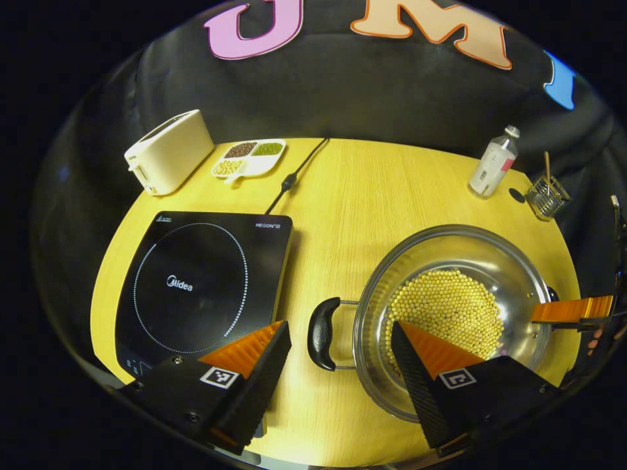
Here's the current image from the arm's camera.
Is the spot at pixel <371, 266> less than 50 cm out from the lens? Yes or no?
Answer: yes
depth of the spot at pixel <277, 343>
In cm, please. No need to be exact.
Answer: around 12 cm
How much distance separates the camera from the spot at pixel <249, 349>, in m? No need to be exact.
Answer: around 0.10 m
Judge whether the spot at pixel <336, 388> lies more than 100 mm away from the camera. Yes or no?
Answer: yes
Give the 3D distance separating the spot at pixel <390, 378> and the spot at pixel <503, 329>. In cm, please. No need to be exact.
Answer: around 17 cm
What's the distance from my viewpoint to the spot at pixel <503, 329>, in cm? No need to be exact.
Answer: around 16 cm
